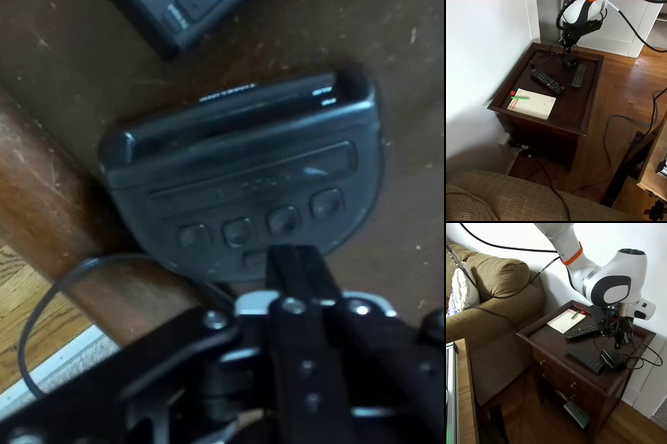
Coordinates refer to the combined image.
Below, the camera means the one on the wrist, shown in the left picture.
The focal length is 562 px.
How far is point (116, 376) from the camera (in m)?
0.101
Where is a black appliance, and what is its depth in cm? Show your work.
Pixel: (245, 192)
Opposite edges: (127, 225), (382, 136)
Size in pixels = √((382 - 127)² + (225 - 136)²) = 270 px
Real size ≈ 8.8 cm
Distance = focal length · real size / size in pixels = 562 · 8.8 / 270 = 18.3 cm
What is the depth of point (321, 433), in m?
0.080
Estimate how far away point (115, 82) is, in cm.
21.0
